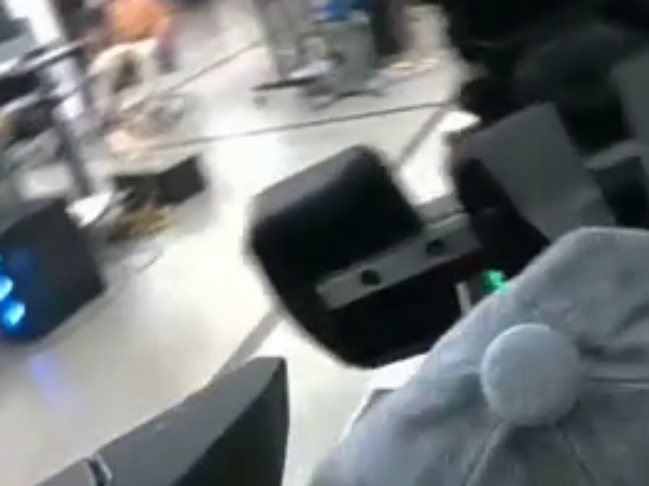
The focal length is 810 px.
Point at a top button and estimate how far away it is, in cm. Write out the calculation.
Pixel: (528, 360)
Opposite edges: (531, 323), (531, 425)
Size in the image = 425 - 323 = 102 px
Actual size ~ 1.6 cm
Distance from the camera = focal length * actual size / size in the image = 810 * 1.6 / 102 = 12.7 cm
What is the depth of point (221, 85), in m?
5.718
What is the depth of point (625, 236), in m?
0.146
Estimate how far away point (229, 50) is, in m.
5.746
